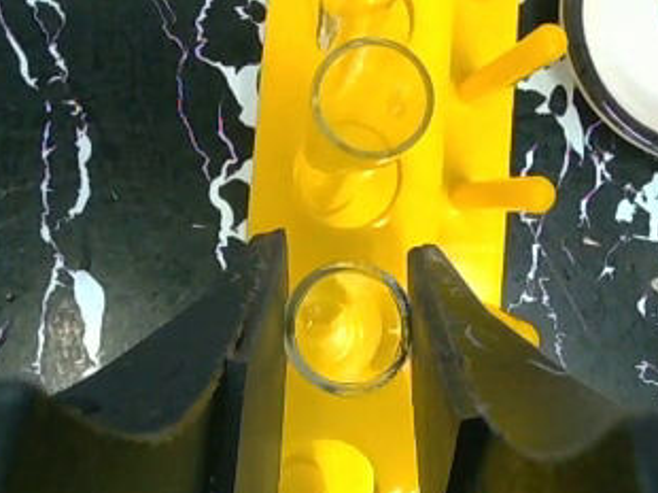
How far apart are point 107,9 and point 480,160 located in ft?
0.400

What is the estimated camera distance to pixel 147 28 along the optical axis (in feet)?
0.821

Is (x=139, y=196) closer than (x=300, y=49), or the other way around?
(x=300, y=49)

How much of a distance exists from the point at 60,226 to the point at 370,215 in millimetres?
125

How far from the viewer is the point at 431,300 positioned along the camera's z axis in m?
0.117

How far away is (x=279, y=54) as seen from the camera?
0.164m

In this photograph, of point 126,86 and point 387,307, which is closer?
point 387,307

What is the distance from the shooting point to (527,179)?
0.179 metres

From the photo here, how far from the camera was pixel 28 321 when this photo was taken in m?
0.252

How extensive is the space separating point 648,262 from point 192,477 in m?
0.235

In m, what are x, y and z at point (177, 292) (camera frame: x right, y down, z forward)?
(-0.045, 0.013, 0.255)

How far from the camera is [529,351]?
0.096 metres

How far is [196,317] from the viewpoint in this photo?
0.351 feet

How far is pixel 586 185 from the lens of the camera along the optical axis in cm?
26.2

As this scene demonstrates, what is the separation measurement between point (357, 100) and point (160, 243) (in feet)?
0.371

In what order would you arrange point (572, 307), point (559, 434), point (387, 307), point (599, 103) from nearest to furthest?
point (559, 434)
point (387, 307)
point (599, 103)
point (572, 307)

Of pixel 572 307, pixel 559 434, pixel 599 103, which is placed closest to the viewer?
pixel 559 434

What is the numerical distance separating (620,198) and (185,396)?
213mm

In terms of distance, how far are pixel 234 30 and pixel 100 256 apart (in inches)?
3.12

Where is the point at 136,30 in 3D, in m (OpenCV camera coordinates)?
(-0.059, -0.066, 0.250)

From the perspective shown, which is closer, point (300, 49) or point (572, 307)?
point (300, 49)

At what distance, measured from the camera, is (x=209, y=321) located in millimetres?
105

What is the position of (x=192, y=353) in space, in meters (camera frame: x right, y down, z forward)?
(-0.015, 0.012, 0.094)
